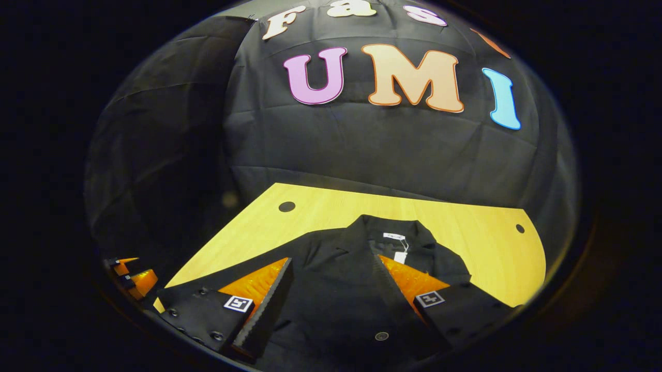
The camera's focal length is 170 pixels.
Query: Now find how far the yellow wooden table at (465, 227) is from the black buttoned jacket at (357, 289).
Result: 0.378 meters
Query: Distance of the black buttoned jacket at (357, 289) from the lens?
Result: 0.270 meters
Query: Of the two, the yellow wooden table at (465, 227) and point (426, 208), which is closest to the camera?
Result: the yellow wooden table at (465, 227)
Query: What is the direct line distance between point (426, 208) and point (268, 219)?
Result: 0.492 meters
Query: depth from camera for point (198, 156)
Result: 0.716 meters
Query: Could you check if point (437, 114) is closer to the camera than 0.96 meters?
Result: yes
